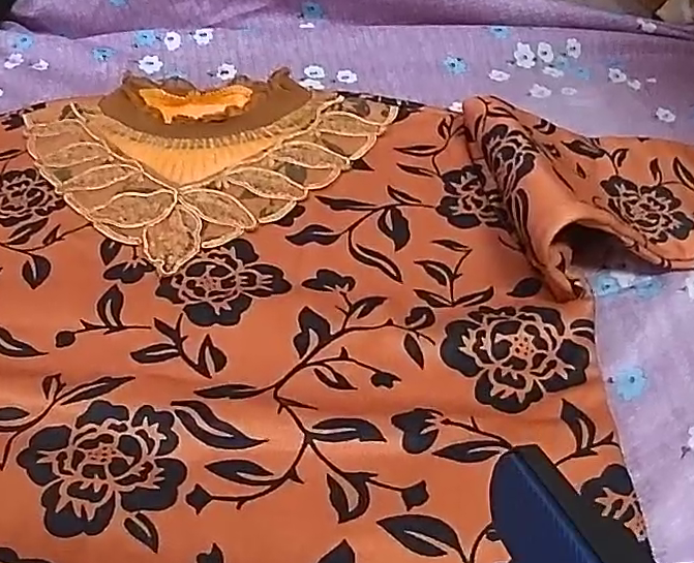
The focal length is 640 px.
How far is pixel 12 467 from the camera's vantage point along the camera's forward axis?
0.245 metres

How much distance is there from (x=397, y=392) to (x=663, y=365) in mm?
154

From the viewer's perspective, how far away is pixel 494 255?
0.366m

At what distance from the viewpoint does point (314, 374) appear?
0.299 meters

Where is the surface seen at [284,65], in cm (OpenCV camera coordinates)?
(-5.0, -18.8, 53.8)

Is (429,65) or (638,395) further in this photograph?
(429,65)

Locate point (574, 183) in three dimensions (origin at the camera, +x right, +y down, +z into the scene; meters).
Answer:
(0.149, -0.061, 0.395)

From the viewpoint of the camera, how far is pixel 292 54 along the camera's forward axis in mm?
550

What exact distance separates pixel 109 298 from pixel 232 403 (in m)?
0.095

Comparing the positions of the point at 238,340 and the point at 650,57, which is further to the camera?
the point at 650,57

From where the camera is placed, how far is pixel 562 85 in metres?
0.518

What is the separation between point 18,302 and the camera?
1.029 ft

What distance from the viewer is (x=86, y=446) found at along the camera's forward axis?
25.8 centimetres

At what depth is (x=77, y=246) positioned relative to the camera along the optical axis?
0.347 m

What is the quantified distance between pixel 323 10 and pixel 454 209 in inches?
11.51

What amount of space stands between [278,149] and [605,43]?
0.359 m

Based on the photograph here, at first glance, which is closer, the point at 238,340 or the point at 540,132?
the point at 238,340

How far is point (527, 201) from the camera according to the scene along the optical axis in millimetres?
352

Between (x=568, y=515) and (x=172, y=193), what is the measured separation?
0.339m

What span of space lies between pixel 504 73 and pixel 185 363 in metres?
0.386

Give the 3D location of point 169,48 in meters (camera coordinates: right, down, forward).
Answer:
(-0.158, -0.215, 0.546)
